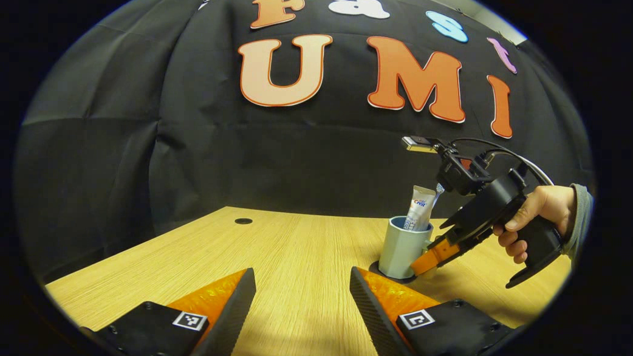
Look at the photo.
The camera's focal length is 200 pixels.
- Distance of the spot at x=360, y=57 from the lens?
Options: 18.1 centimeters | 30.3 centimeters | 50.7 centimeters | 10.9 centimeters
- 50.7 centimeters
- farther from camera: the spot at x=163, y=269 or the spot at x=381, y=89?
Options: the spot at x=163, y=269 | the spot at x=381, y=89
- the spot at x=381, y=89
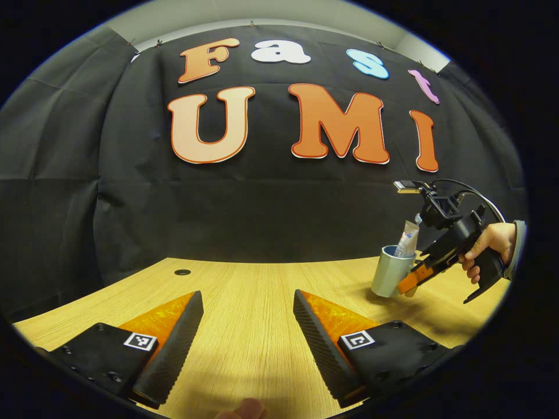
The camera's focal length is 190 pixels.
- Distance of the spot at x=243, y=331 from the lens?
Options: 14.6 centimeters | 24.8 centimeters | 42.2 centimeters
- 24.8 centimeters
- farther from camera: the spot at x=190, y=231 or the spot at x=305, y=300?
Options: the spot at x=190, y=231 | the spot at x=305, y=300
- the spot at x=190, y=231
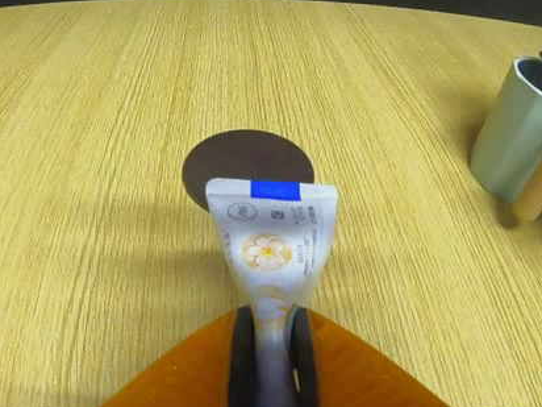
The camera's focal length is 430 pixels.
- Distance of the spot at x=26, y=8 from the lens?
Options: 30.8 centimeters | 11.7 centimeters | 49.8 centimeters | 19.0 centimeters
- 49.8 centimeters
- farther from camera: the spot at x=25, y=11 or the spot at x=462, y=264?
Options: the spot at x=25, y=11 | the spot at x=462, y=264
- the spot at x=25, y=11
